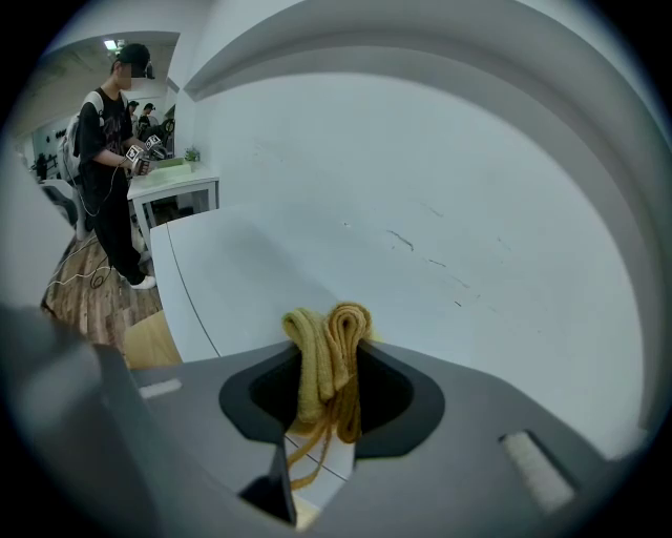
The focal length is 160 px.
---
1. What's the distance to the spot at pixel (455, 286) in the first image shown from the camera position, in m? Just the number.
0.331
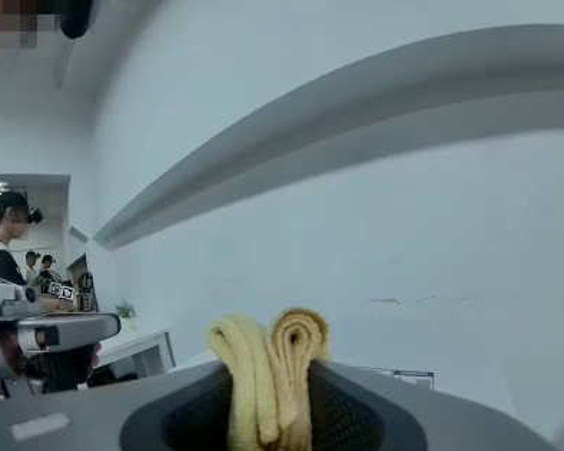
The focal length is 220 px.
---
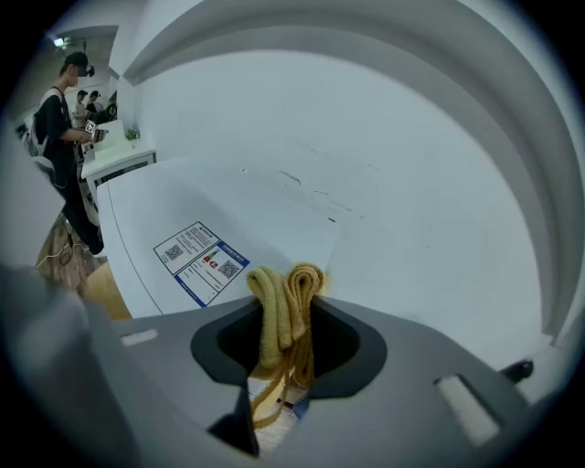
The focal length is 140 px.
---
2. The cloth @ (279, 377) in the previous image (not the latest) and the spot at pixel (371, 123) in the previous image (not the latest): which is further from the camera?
spot at pixel (371, 123) in the previous image (not the latest)
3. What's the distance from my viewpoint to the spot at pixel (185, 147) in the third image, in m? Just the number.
0.548
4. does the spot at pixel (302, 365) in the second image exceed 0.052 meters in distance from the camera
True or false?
true
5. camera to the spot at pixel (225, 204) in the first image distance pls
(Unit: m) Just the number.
0.936
